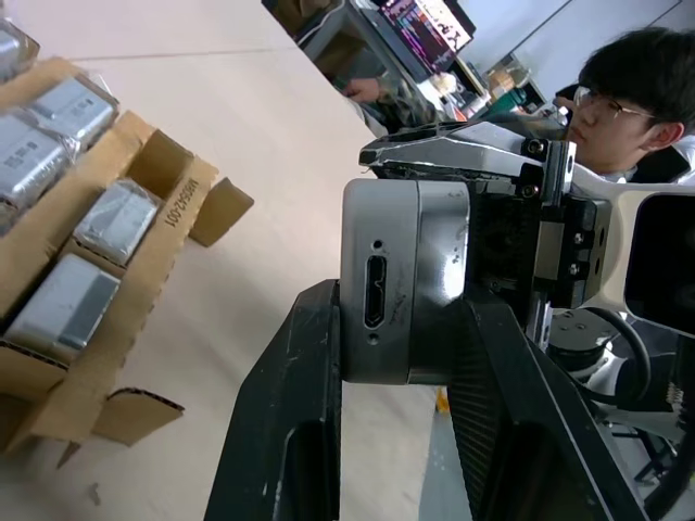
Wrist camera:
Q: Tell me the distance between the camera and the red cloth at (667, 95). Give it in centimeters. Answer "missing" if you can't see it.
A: missing
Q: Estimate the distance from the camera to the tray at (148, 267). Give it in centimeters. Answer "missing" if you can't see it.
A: 19.2 centimetres
